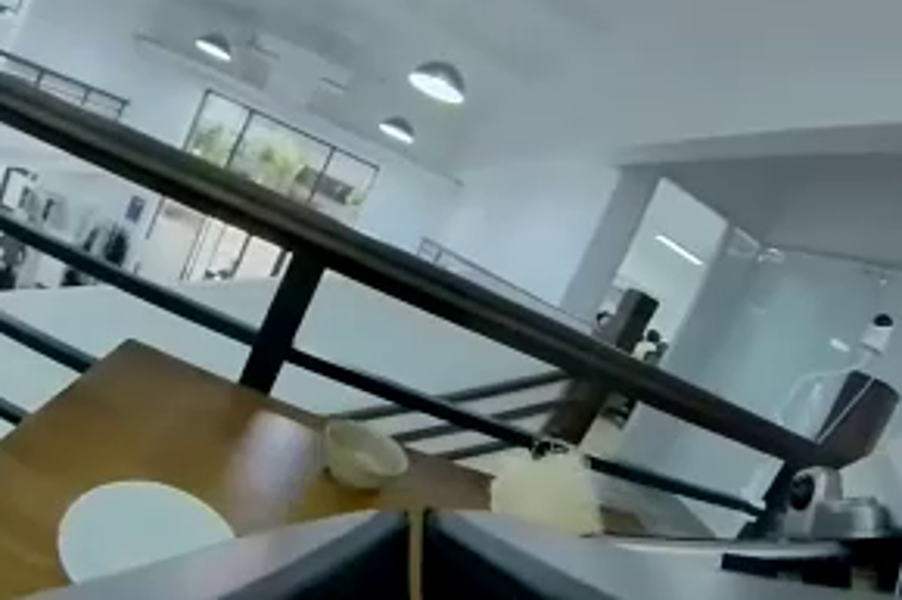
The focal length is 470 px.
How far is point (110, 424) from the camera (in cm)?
46.8
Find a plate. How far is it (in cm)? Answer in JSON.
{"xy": [122, 523], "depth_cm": 35.2}
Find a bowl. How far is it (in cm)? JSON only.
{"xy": [365, 458], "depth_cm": 61.2}
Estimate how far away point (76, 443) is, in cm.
41.1
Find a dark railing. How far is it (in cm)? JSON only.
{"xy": [315, 247], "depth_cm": 74.1}
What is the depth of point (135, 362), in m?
0.617
